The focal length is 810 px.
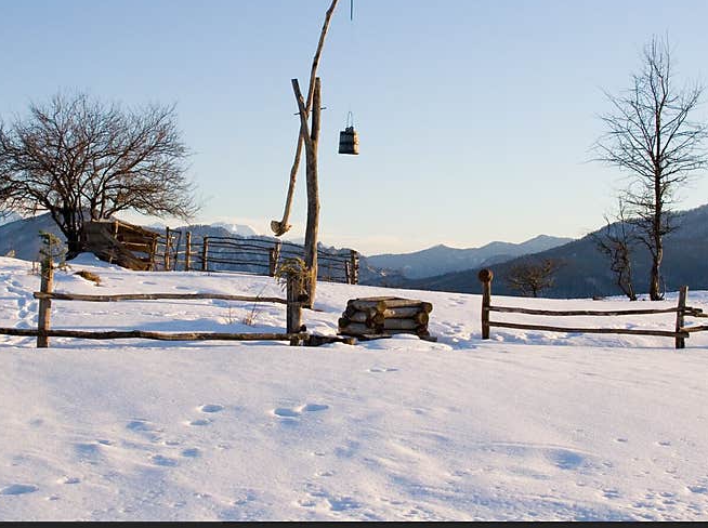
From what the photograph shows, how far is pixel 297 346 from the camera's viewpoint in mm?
11017

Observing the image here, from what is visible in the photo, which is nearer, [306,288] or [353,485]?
[353,485]

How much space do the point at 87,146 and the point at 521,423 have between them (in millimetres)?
27334

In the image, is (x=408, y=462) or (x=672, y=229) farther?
(x=672, y=229)

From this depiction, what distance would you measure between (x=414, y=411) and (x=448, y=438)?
0.88m

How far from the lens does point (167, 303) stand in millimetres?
16209

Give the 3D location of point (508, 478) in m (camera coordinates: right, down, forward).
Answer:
(0.99, 1.38, 5.30)

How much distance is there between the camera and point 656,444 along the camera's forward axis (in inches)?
246

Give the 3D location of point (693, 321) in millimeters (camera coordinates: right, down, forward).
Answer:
(7646, 1303, 18516)

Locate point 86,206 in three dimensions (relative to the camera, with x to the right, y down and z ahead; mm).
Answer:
(-10548, -2278, 31860)

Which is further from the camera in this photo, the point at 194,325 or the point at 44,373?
the point at 194,325

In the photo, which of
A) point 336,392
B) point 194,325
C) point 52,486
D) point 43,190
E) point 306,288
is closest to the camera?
point 52,486

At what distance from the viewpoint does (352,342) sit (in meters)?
11.9

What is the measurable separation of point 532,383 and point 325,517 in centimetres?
456

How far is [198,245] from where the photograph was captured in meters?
27.5

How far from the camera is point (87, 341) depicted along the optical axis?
39.5 feet

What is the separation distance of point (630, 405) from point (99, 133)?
90.2 ft

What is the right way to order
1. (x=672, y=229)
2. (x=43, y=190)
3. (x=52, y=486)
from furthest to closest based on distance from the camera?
(x=43, y=190)
(x=672, y=229)
(x=52, y=486)

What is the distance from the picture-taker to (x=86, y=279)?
1792 cm

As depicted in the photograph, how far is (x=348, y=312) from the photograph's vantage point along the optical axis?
45.7 ft

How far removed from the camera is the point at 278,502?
15.5 ft

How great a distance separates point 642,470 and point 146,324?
9975mm

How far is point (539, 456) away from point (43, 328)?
7472 mm
